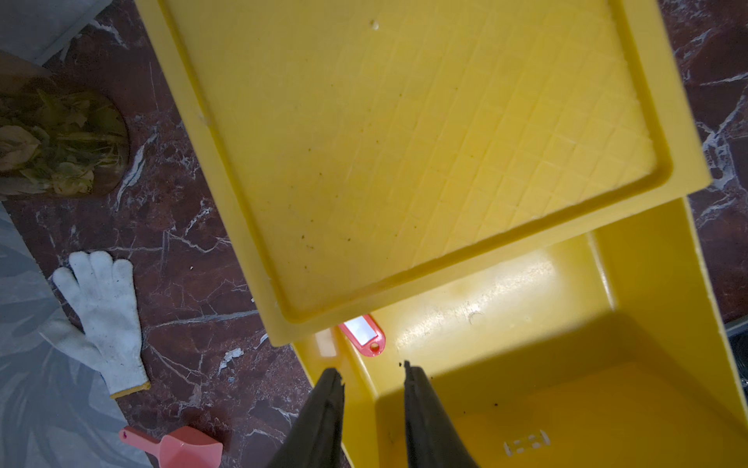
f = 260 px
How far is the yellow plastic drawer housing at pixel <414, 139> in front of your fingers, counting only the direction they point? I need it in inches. 2.0in
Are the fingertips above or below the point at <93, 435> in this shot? above
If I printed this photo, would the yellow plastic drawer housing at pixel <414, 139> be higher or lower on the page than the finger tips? higher
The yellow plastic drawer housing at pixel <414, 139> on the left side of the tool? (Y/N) N
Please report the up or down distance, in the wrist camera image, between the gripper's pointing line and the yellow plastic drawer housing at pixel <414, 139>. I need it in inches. up: 2.8in
